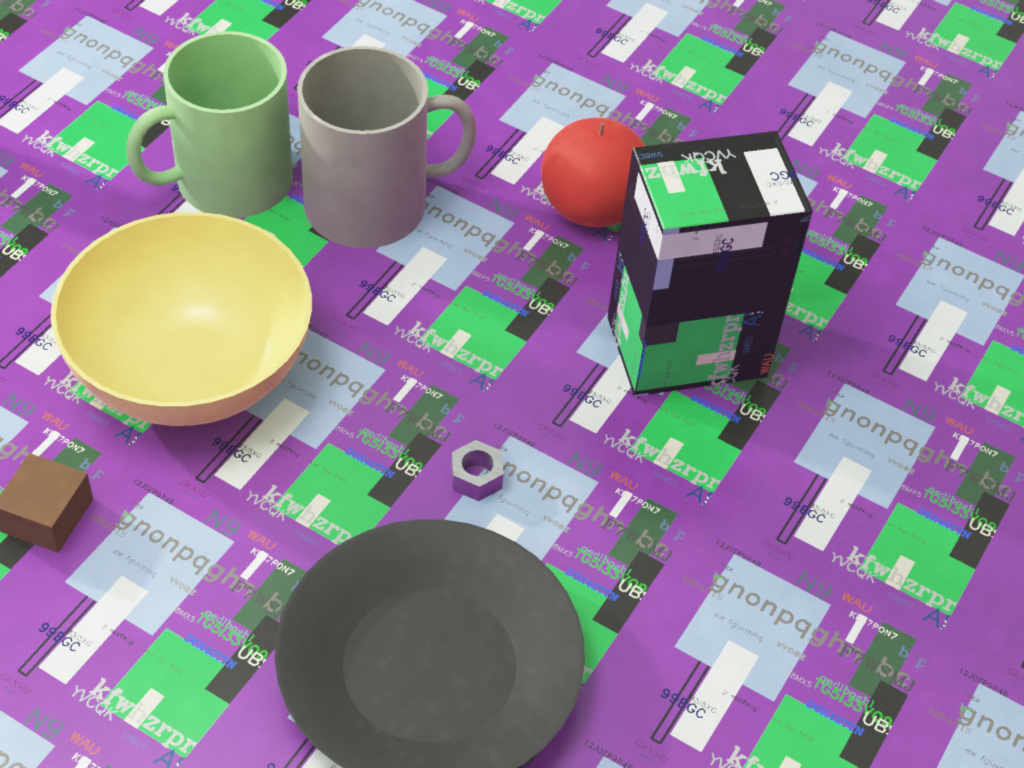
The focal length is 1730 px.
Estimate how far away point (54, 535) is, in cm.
106.0
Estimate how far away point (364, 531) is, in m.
1.096
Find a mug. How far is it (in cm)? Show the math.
Pixel: (372, 165)
Edge pixels: (307, 218), (419, 69)
Size in the image = √((419 − 307)² + (218 − 69)²) = 186 px
Real size ≈ 13.6 cm
Depth = focal length × real size ÷ size in the image = 1730 × 13.6 ÷ 186 = 126.5 cm
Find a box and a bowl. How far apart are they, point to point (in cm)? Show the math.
Box: pixel (706, 261), depth ≈ 108.0 cm
Bowl: pixel (182, 317), depth ≈ 119.1 cm
Gap across the image ≈ 34.9 cm
Depth gap = 119.1 − 108.0 = 11.1 cm
Straight-line distance = √(gap across the image² + depth gap²) = √(34.9² + 11.1²) = 36.6 cm
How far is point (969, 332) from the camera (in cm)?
122.9
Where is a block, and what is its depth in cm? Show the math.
Pixel: (44, 502)
Edge pixels: (30, 542), (58, 463)
Size in the image = √((58 − 30)² + (542 − 463)²) = 84 px
Real size ≈ 5.2 cm
Depth = focal length × real size ÷ size in the image = 1730 × 5.2 ÷ 84 = 107.1 cm
